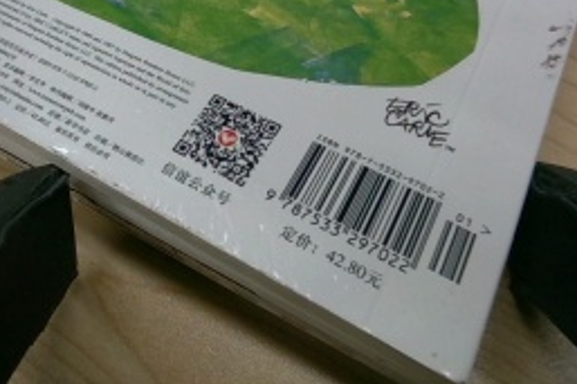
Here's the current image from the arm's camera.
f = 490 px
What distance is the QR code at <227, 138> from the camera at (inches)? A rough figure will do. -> Approximately 3 in
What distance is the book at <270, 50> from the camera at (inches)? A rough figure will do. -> Approximately 4 in
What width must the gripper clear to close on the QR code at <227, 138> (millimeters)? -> Approximately 13 mm
